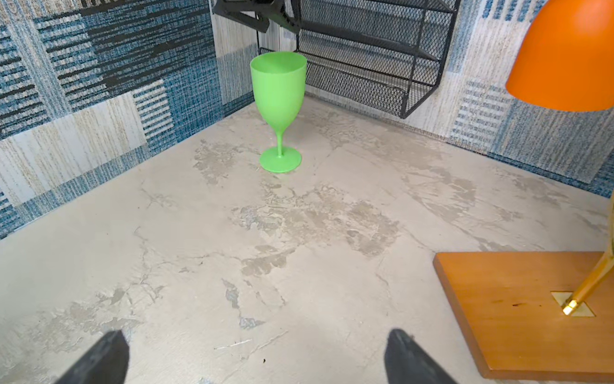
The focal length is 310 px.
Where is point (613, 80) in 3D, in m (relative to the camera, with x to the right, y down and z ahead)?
(0.243, -0.087, 0.296)

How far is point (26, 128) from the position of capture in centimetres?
43.3

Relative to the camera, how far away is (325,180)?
1.722 ft

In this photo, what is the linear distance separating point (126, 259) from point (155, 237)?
46 mm

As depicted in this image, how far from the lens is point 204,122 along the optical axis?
721 millimetres

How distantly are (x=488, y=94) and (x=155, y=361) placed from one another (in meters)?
0.606

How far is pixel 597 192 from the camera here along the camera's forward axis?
55.1cm

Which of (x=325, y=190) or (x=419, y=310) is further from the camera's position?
(x=325, y=190)

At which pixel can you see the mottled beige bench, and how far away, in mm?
[248, 245], 420 mm

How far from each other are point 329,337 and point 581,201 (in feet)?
1.346

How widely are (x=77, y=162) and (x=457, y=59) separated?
2.276 feet

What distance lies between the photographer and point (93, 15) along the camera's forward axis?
44.8cm

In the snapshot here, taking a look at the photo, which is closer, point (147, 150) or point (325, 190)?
point (325, 190)

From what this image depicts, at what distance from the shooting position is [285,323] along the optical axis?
348 mm

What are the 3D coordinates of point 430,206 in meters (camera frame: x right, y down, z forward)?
(0.171, 0.017, 0.490)

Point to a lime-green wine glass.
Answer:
(278, 101)

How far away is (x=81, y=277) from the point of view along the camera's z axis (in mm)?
368

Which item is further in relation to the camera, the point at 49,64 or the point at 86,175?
the point at 86,175

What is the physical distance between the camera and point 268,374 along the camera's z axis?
30.9 cm
